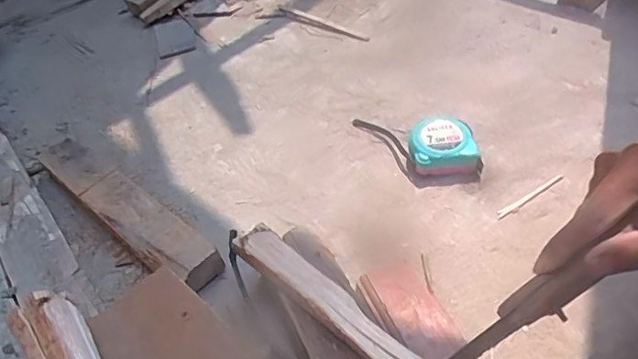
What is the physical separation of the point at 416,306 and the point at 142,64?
2.196 feet

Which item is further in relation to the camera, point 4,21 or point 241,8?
point 4,21

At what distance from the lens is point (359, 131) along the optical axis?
2.314 feet

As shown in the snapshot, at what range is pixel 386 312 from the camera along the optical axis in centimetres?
46.8

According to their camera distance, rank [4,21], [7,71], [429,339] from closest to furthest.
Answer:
[429,339] → [7,71] → [4,21]

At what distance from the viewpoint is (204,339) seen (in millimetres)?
436

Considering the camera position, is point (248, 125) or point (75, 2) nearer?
point (248, 125)

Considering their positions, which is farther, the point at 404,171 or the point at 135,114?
the point at 135,114

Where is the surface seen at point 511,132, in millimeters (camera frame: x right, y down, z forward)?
(251, -61, 670)

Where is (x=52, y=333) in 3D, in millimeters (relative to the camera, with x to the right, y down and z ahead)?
(-183, 106, 354)

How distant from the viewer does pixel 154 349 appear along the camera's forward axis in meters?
0.425

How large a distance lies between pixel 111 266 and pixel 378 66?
18.93 inches

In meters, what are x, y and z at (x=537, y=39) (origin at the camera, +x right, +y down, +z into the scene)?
(0.341, -0.218, 0.805)

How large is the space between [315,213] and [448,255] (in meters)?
0.159

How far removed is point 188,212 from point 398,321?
294mm

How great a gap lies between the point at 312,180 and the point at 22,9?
34.23 inches

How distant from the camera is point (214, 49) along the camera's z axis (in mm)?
903

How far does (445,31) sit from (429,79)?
131 millimetres

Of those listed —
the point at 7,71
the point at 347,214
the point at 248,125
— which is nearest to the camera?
the point at 347,214

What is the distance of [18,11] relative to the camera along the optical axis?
1112 millimetres

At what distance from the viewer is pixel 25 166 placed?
2.439 ft

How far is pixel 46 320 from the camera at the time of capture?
36.2 centimetres

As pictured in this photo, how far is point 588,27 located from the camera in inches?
31.53
